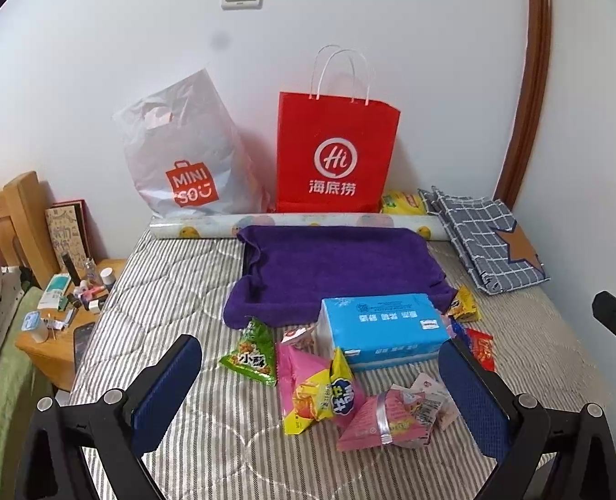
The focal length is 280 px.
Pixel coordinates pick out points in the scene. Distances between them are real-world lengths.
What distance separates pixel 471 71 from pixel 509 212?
39.7 cm

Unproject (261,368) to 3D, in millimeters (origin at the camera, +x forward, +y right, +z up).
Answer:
(305, -56, -138)

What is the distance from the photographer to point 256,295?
41.0 cm

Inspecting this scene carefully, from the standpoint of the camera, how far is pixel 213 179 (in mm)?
494

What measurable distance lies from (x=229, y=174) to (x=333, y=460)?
0.471 m

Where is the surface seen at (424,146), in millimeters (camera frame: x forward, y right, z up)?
(657, 301, 273)

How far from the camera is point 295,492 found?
0.656 ft

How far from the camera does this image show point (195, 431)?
0.797 feet

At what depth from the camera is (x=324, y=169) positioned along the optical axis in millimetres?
546

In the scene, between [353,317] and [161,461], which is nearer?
[161,461]

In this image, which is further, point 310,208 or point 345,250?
point 310,208

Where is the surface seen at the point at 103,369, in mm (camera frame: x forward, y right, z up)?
(279, -277, -157)

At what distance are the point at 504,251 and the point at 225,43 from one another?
0.789 m

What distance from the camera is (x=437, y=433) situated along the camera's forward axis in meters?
0.253

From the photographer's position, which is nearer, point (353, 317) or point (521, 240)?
point (353, 317)

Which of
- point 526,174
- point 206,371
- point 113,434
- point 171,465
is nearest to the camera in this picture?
point 113,434

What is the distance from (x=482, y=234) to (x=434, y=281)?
0.256 meters

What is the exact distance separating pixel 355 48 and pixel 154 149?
18.49 inches

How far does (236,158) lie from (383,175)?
29.5cm

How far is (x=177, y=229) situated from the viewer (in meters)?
0.507

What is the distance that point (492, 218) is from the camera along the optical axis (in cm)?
62.1

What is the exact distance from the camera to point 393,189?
2.364ft

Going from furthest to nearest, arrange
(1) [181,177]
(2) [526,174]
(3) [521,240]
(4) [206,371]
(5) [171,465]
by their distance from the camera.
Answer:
(2) [526,174]
(3) [521,240]
(1) [181,177]
(4) [206,371]
(5) [171,465]
